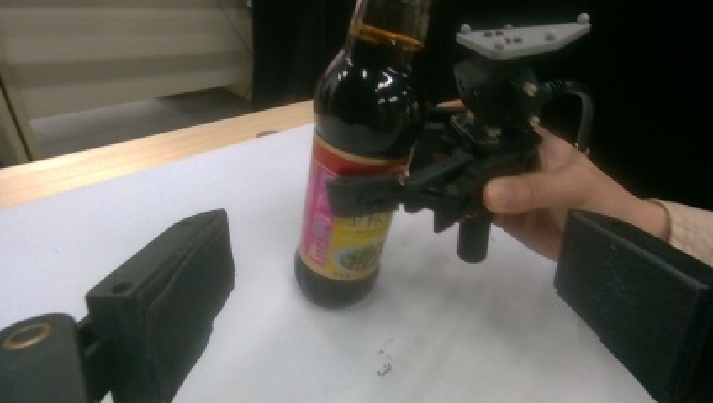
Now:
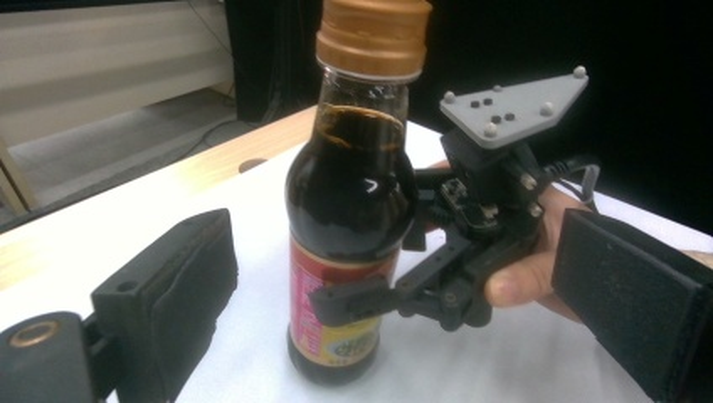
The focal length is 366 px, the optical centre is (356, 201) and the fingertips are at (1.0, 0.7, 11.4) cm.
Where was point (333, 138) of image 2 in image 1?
[364, 37]
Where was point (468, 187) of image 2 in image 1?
[475, 110]
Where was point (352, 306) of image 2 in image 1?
[364, 196]
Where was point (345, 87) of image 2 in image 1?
out of view
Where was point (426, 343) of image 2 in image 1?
[422, 283]
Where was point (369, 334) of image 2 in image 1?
[372, 249]
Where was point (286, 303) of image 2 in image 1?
[298, 229]
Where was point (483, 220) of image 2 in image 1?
[486, 138]
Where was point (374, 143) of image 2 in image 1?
[398, 42]
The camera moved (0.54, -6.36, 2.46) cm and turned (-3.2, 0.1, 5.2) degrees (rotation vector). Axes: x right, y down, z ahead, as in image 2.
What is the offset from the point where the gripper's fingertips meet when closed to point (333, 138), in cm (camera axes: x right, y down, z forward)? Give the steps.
Same point in image 1: (364, 37)
Lens distortion: small
With the camera's turn undone = (364, 37) rotated by (3.2, -0.1, -5.2) degrees = (347, 12)
Parallax in y = 12 - 138 = -126 px
Pixels from centre = 12 - 201 = -189 px
Depth = (focal length * move down - pixels from centre * move ahead) / parallax = (366 * (-6.36) - (-189) * 2.46) / (-126) = (-2327.76 - (-464.94)) / (-126) = -1862.82 / (-126) = 14.8 cm
Right of the camera = (x - centre x) * depth / focal length = (333 - 356) * 14.8 / 366 = -0.9 cm
Down from the camera = (y - centre y) * depth / focal length = (138 - 201) * 14.8 / 366 = -2.5 cm
Offset = (right, down, depth) - fingertips = (-0.9, -2.5, 14.8) - (1.0, 0.7, 11.4) = (-1.9, -3.2, 3.4) cm
Between the fingers? no
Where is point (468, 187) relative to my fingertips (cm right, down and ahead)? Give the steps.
Same point in image 1: (475, 110)
Lens distortion: small
With the camera's turn undone = (475, 110) rotated by (3.2, -0.1, -5.2) degrees = (466, 77)
Parallax in y = 77 - 187 = -110 px
Pixels from centre = 77 - 201 = -124 px
Depth = (focal length * move down - pixels from centre * move ahead) / parallax = (366 * (-6.36) - (-124) * 2.46) / (-110) = (-2327.76 - (-305.04)) / (-110) = -2022.72 / (-110) = 18.4 cm
Right of the camera = (x - centre x) * depth / focal length = (468 - 356) * 18.4 / 366 = 5.6 cm
Down from the camera = (y - centre y) * depth / focal length = (187 - 201) * 18.4 / 366 = -0.7 cm
Offset = (right, down, depth) - fingertips = (5.6, -0.7, 18.4) - (1.0, 0.7, 11.4) = (4.6, -1.4, 7.0) cm
Between the fingers? no
